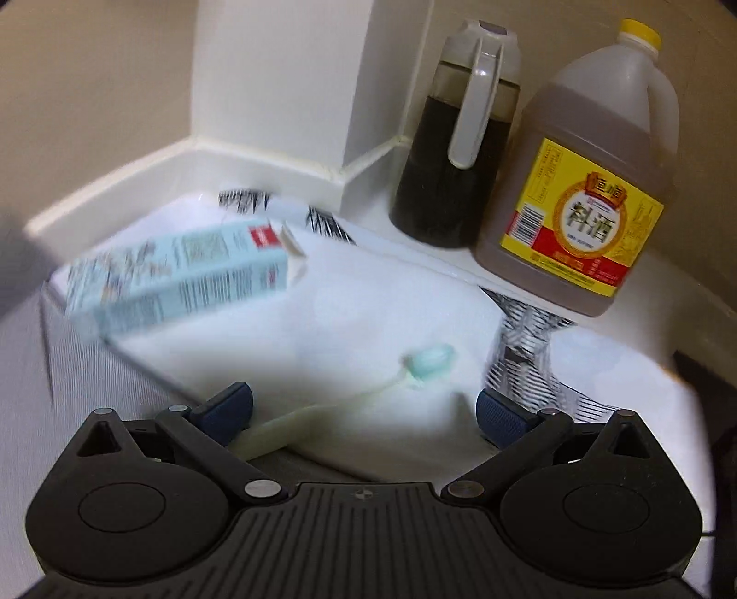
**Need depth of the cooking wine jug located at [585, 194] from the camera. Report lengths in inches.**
8.2

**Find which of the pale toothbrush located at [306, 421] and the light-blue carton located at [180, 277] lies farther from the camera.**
light-blue carton

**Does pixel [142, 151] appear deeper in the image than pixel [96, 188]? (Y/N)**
Y

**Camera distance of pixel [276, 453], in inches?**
5.2

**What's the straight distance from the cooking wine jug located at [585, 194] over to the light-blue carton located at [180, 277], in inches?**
10.7

